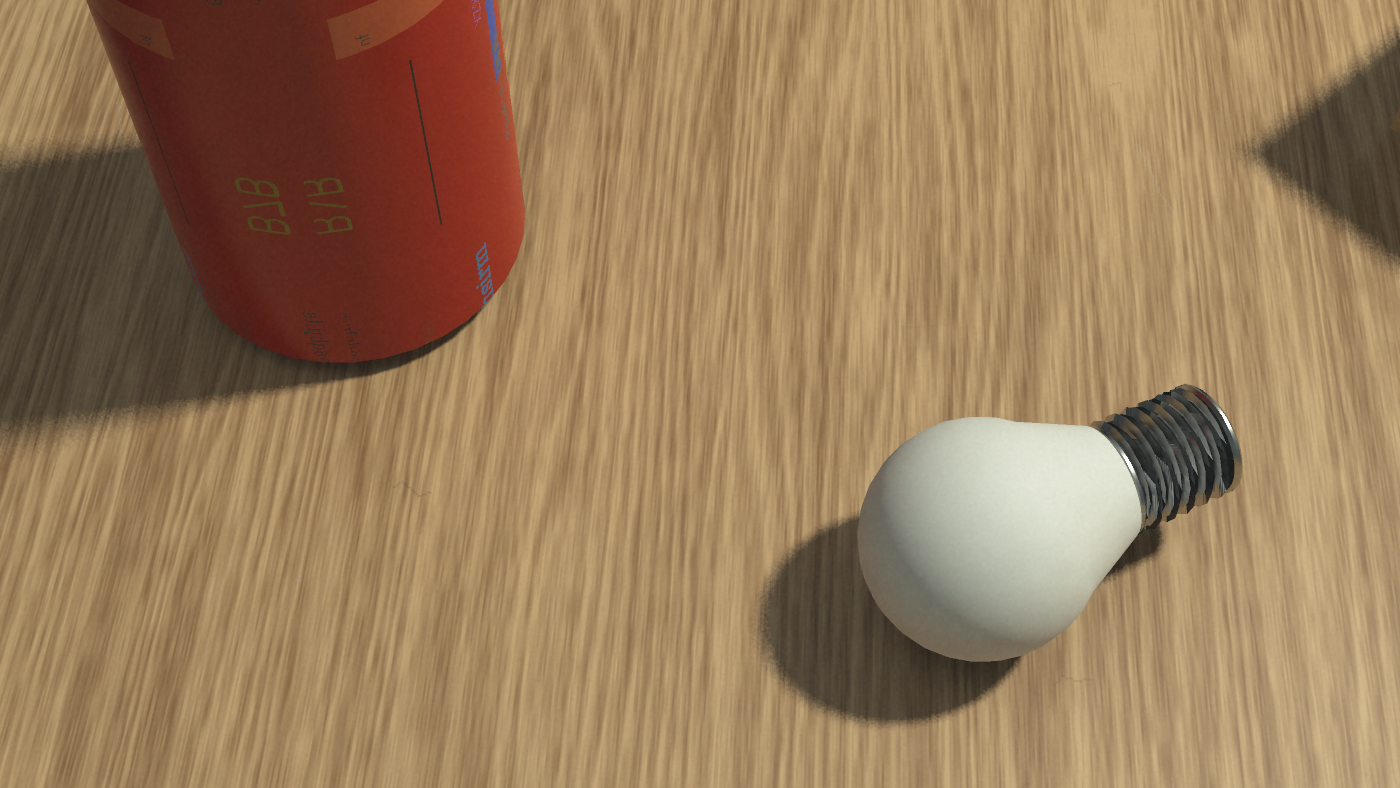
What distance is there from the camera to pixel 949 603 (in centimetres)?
37.1

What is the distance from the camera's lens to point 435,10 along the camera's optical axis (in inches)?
14.45

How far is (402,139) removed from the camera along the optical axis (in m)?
0.385

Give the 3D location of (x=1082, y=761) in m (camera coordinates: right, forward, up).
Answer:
(0.079, 0.391, -0.076)

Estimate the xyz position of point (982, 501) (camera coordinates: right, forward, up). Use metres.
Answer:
(0.055, 0.368, -0.021)

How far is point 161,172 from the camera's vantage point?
40.4 cm

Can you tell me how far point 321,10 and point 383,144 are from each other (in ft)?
0.134

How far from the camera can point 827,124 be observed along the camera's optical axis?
48.7 centimetres

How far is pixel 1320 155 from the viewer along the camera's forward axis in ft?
1.577

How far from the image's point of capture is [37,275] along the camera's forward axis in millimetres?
461

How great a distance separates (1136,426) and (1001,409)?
0.162ft

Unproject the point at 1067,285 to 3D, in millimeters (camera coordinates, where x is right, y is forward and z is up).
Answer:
(89, 458, 26)

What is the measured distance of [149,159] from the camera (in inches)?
16.07

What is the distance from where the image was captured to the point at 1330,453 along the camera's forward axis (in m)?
0.432

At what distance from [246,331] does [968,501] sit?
177mm

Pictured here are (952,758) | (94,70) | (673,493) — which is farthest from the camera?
(94,70)

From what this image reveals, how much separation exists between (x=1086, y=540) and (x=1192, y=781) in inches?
2.30

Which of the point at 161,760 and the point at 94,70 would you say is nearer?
the point at 161,760

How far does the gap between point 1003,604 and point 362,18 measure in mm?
167

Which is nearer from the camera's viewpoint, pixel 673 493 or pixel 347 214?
pixel 347 214

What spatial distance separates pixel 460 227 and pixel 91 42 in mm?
149

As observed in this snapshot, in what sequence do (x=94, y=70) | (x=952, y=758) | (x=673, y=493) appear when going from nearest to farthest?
(x=952, y=758) < (x=673, y=493) < (x=94, y=70)
